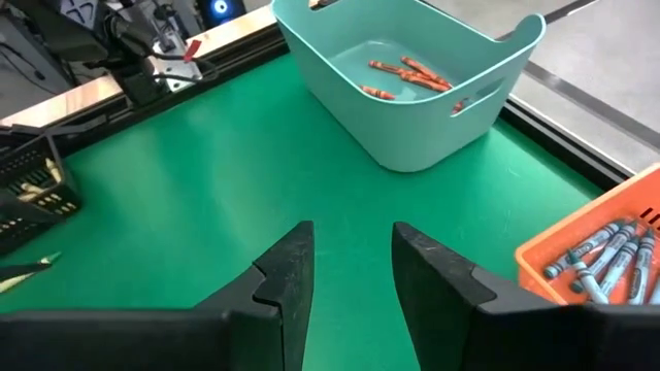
Q: Up or down in the image: which way must the small blue-grey plastic bin near column 408, row 130 move to reach the blue crayon near column 622, row 261?
A: down
Q: Does a leftward translation of the gripper move it away from the blue crayon near column 622, row 261?
A: yes
Q: Looking at the image, is the small blue-grey plastic bin near column 408, row 130 to the left or to the right of the gripper's fingertips?
A: right
Q: Advancing 200 mm: do the gripper fingertips pass the blue crayon near column 622, row 261?
A: yes
Q: If we drive the gripper forward 300 mm, do the fingertips stop short of the point where they'd be even with the small blue-grey plastic bin near column 408, row 130?
A: no
